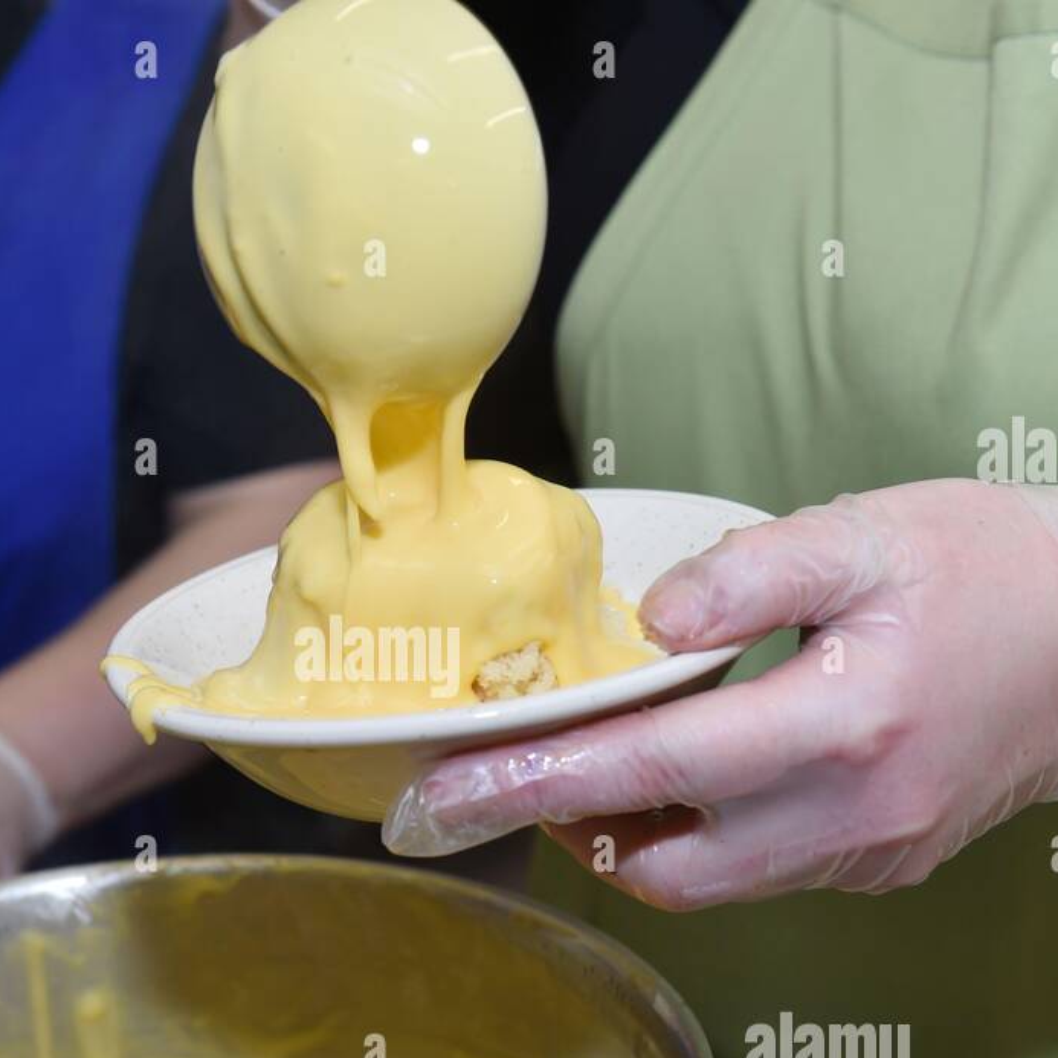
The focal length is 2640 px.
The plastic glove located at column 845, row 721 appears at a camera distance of 60.7 centimeters.
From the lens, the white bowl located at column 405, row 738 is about 56.2 centimeters away.
